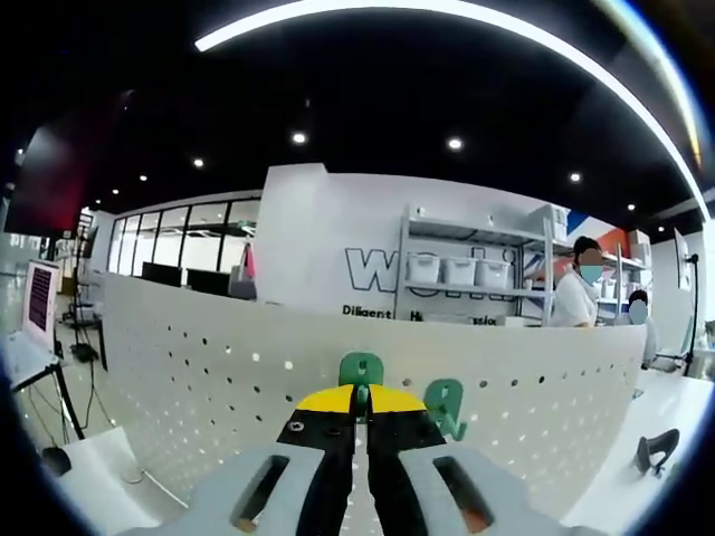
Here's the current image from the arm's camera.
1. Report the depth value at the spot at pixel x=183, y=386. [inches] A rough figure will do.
Around 6in
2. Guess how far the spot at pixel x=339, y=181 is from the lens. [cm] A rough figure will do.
Around 270cm
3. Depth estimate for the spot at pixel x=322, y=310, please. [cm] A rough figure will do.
Around 258cm
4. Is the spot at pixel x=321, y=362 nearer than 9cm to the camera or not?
No
